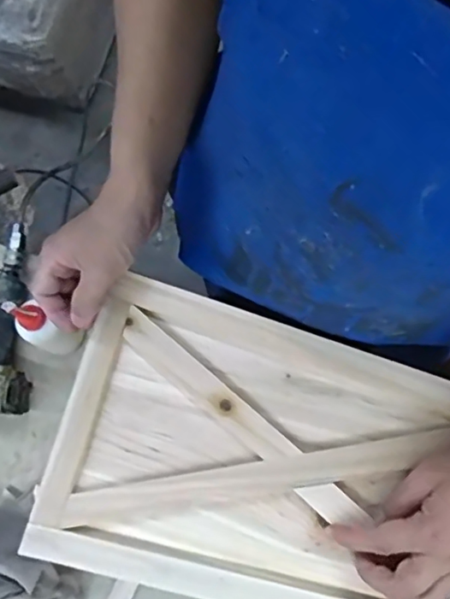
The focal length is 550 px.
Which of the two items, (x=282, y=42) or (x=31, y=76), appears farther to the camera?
(x=31, y=76)

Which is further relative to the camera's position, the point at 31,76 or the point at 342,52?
the point at 31,76

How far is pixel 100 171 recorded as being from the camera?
1480 millimetres

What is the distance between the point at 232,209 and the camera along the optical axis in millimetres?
437

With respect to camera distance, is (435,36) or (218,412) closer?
(435,36)

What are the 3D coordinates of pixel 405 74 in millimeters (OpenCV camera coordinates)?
(83, -103, 255)

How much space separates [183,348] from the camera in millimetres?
490

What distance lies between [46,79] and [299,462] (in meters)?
1.21

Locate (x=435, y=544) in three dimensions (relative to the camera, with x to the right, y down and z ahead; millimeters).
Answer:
(155, 181, 394)

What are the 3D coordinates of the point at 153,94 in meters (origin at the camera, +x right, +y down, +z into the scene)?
(-0.056, -0.162, 0.449)

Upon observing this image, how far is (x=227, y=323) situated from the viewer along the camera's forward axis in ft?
1.62

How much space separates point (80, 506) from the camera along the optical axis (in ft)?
1.53

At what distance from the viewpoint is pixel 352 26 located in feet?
0.82

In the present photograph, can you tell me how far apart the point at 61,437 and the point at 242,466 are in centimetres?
15.9

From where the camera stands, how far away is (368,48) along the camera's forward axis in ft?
0.83

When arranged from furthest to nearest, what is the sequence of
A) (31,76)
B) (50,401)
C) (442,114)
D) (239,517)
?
(31,76) > (50,401) > (239,517) > (442,114)

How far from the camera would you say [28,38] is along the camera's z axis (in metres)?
1.23

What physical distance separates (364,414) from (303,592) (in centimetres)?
15.8

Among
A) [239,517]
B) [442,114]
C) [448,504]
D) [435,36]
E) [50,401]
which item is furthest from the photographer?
[50,401]

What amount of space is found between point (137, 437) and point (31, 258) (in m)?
0.36

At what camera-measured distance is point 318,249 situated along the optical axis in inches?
14.80

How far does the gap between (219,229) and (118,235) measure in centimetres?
8.6

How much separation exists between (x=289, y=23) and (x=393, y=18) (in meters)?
0.05
